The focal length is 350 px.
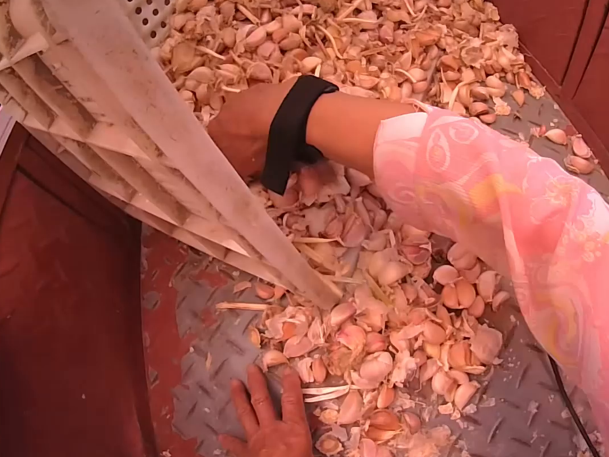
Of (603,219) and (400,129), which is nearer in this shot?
(603,219)

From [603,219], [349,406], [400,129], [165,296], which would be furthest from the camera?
[165,296]

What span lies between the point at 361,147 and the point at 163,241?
1.053ft

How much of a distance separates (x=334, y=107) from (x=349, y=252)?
0.513 feet

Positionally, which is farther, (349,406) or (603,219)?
(349,406)

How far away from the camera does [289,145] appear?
0.234m

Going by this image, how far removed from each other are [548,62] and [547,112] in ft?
0.239

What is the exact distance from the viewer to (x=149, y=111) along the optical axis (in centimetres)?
10.2

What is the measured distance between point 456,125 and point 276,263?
0.134 meters

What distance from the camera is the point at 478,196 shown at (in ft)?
0.573

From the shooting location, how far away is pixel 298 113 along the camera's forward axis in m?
0.228

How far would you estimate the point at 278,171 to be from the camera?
0.800 feet

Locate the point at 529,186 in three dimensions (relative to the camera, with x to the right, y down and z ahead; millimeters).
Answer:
(120, -23, 160)

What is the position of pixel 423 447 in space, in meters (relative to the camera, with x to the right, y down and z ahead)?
(0.098, 0.196, 0.255)

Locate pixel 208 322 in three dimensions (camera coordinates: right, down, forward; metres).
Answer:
(-0.110, 0.105, 0.377)

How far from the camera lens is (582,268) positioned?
0.135 metres

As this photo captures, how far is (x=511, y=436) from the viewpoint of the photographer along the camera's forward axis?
240 mm

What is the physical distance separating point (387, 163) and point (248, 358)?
248 mm

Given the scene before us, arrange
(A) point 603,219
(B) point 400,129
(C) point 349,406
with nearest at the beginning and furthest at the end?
(A) point 603,219
(B) point 400,129
(C) point 349,406

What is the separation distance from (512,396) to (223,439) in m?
0.289

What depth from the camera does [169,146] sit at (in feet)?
0.376

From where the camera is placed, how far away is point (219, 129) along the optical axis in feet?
0.937
